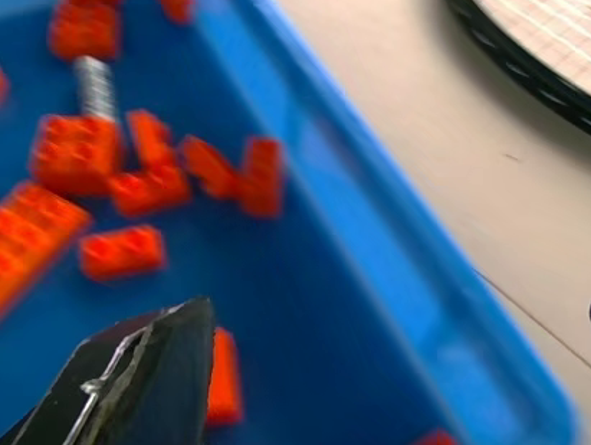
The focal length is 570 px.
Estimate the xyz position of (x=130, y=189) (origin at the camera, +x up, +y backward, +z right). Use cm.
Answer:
(1.4, -25.6, -7.2)

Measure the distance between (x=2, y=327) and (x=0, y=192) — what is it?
0.068 meters

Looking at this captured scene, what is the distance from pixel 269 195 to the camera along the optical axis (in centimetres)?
24.9

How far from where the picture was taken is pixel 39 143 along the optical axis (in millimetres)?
260

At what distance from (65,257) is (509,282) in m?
0.189

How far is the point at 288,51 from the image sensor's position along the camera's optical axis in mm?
240

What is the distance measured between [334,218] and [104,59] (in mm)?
155

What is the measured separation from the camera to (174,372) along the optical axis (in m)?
0.077

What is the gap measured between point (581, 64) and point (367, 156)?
0.189m

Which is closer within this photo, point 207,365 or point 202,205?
point 207,365

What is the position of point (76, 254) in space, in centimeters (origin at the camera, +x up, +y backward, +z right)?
(-1.4, -24.6, -9.2)

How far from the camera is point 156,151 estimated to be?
262 millimetres

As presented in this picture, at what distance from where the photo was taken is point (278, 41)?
247mm

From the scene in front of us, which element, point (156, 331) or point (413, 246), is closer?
point (156, 331)

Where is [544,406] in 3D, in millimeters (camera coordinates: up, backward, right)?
(-52, -152, 70)

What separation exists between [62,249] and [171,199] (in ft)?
0.164

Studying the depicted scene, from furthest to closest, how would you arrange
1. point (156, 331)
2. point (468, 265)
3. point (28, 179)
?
point (28, 179) > point (468, 265) > point (156, 331)

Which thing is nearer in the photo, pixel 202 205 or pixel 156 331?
pixel 156 331

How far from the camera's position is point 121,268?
9.37 inches

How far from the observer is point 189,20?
12.69 inches

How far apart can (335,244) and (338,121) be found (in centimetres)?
5.4

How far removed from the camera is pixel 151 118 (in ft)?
0.893

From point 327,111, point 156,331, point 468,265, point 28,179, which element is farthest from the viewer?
point 28,179
